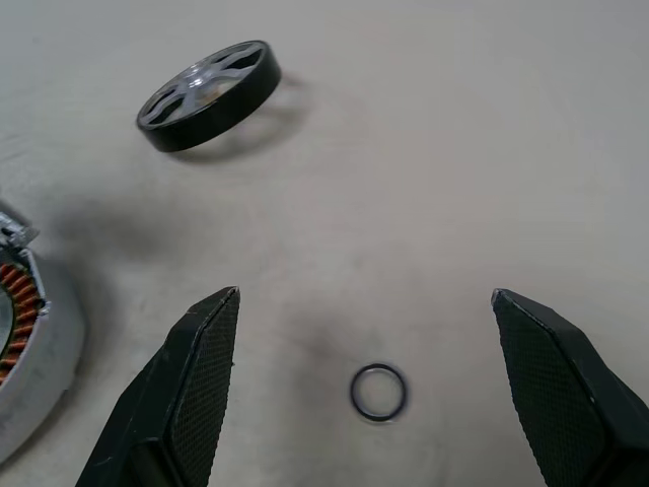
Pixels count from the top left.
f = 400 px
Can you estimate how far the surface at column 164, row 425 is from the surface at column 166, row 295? 4 in
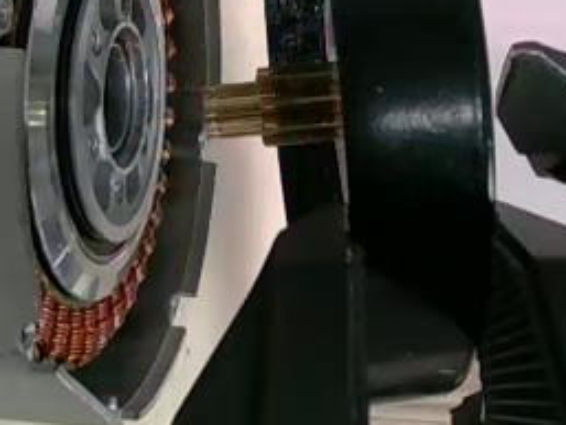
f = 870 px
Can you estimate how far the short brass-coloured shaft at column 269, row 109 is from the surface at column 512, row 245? 2 in
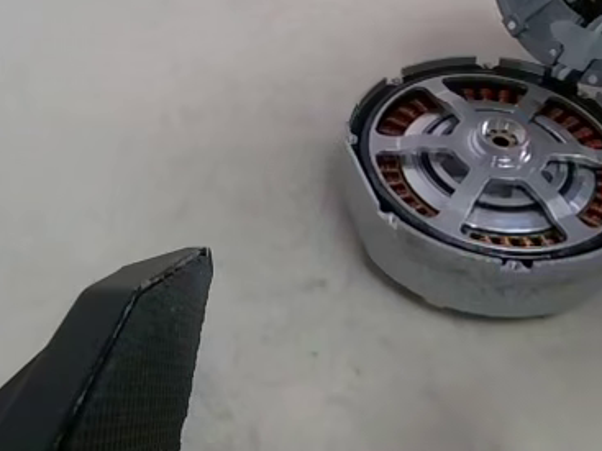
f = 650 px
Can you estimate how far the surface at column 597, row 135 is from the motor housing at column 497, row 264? 2 in
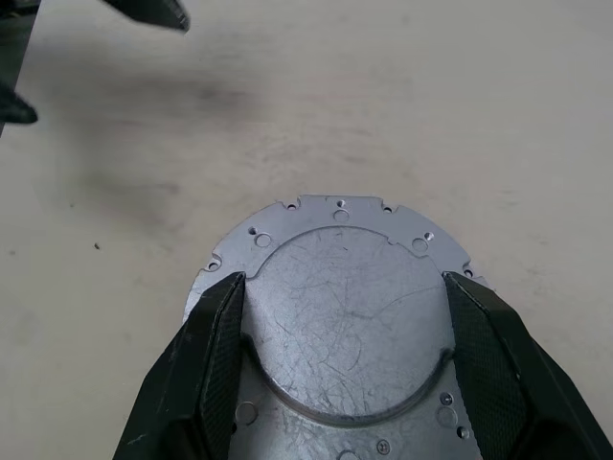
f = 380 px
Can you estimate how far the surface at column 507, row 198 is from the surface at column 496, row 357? 5 in
